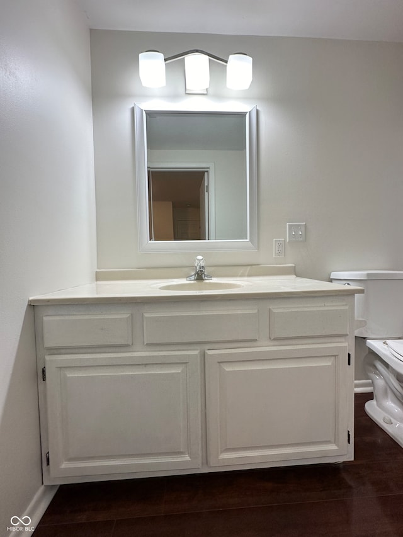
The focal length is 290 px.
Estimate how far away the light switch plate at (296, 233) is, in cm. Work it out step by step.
Edges: (296, 222), (296, 241)
Physical size: about 10.9 cm
Size in pixels = 241 - 222 = 19 px
Depth = focal length * physical size / size in pixels = 290 * 10.9 / 19 = 166.4 cm
